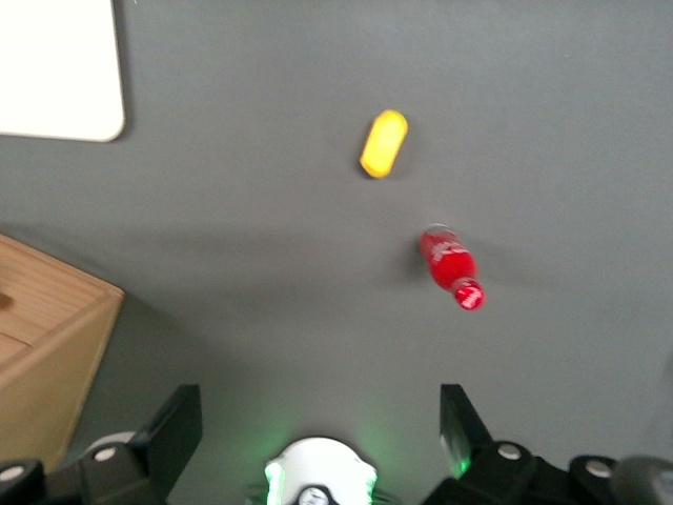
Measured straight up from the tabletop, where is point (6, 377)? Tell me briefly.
Its height is 21.3cm.
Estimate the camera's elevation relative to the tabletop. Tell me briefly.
It's 54.7cm up.
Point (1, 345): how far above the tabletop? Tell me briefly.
Its height is 18.1cm.
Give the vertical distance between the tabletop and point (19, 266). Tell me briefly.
It's 5.1cm up.
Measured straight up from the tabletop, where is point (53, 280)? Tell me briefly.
Its height is 4.6cm.
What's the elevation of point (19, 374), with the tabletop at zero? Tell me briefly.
It's 20.0cm up.
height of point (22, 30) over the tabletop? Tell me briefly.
Its height is 0.0cm.
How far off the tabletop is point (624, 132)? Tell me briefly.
Its height is 0.0cm.
